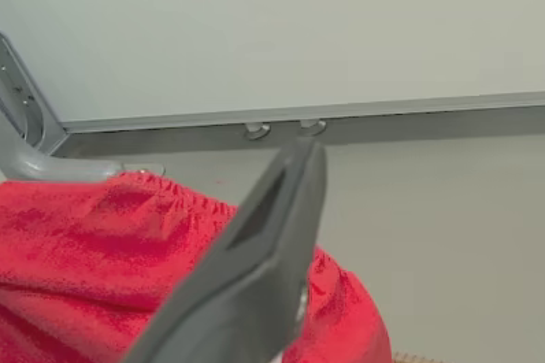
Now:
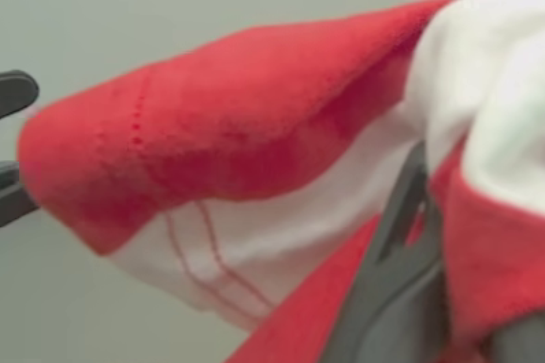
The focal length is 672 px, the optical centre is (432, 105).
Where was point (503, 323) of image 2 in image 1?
moved
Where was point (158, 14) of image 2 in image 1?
out of view
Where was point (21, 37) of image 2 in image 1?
out of view
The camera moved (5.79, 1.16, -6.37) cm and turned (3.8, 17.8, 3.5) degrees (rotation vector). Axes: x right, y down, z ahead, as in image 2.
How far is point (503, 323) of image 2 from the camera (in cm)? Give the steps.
In image 1: it moved, so can't triangulate
Depth by eye ≈ 7.6 cm
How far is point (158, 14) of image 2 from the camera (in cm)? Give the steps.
In image 1: out of view, so can't triangulate
Depth by eye ≈ 77.3 cm
